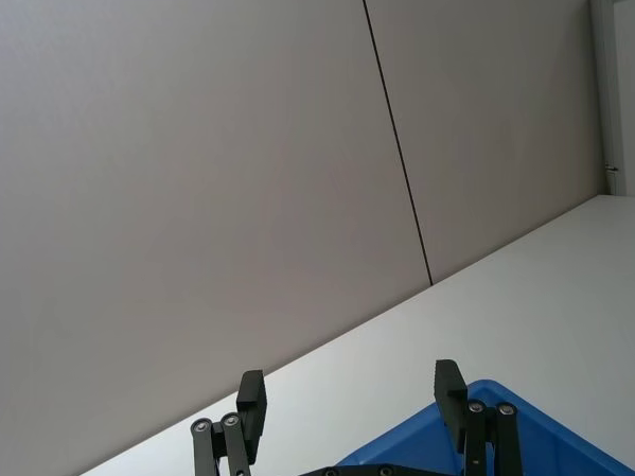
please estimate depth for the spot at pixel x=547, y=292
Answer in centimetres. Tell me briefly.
The spot at pixel x=547, y=292 sits about 54.4 centimeters away.

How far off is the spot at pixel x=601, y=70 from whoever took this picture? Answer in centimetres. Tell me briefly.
About 67.1 centimeters.

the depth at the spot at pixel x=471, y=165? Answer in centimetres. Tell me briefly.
I'd estimate 64.8 centimeters.

